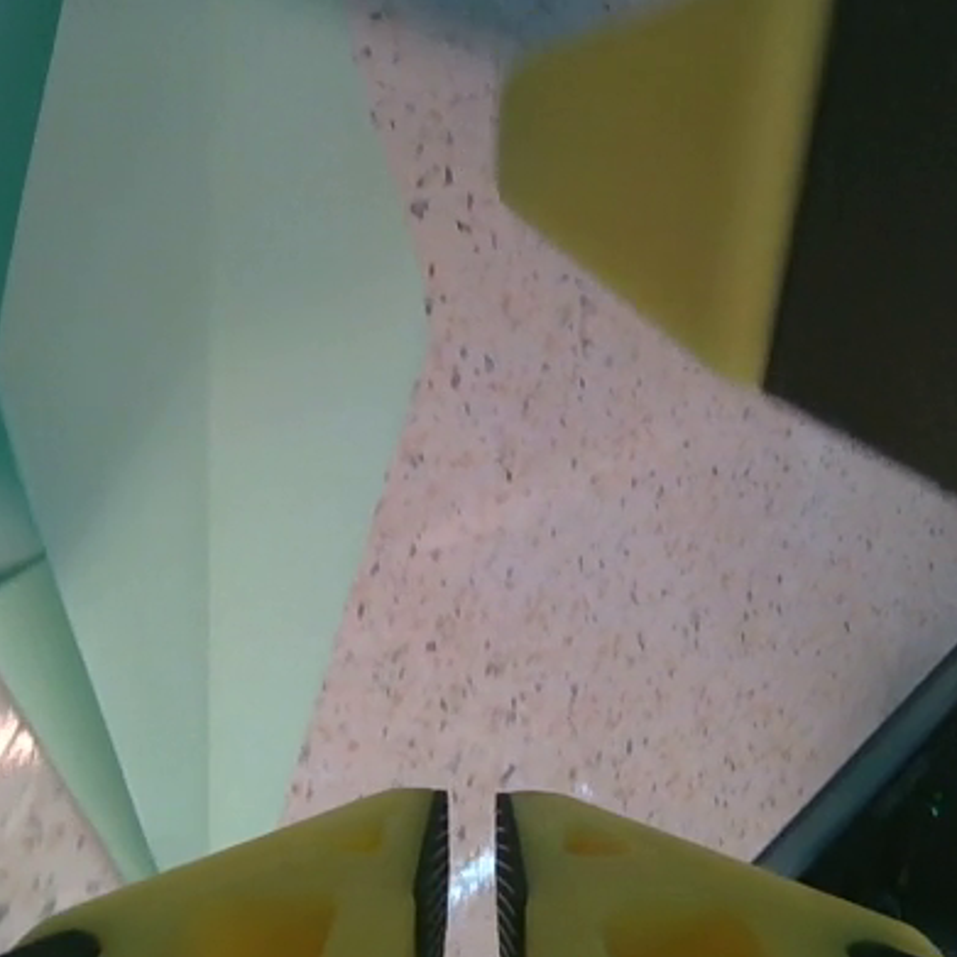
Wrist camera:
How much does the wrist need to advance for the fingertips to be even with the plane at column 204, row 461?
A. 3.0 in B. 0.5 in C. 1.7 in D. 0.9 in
A.
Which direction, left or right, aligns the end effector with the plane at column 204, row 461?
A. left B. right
A.
